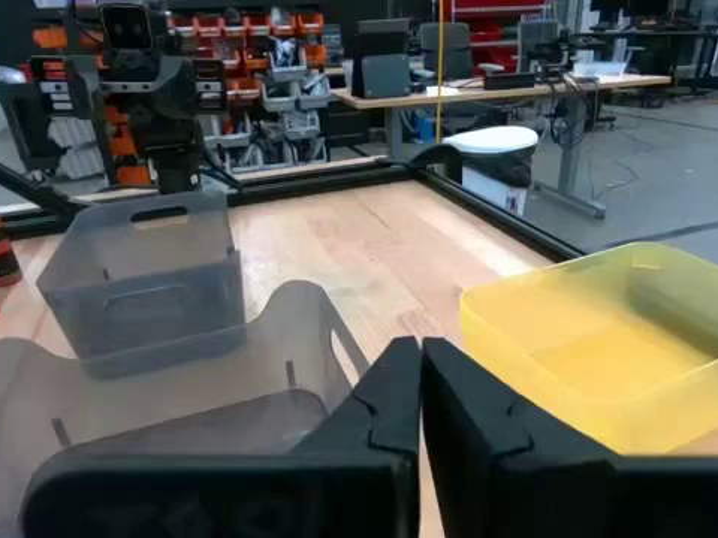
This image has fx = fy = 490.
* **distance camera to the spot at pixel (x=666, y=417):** 0.249 m.
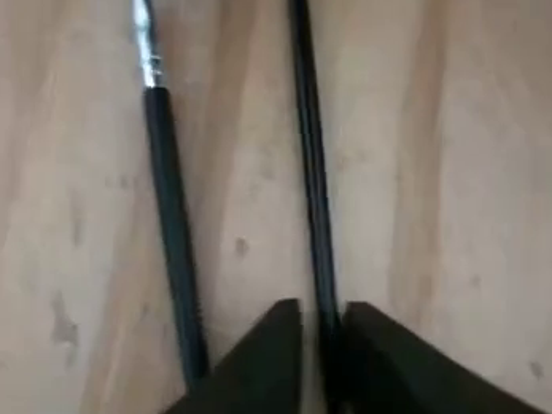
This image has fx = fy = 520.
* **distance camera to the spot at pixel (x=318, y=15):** 0.097 m.
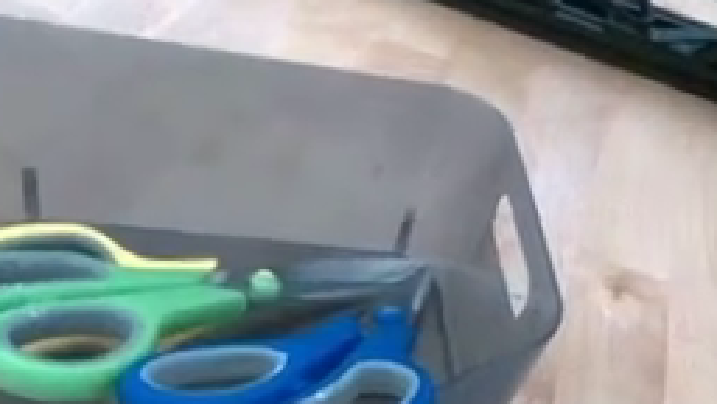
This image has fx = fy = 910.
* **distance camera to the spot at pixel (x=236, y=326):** 0.295 m.
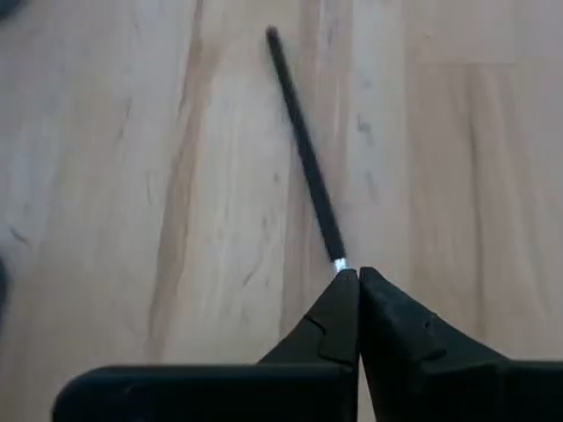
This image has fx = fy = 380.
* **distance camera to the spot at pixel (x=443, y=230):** 0.135 m.
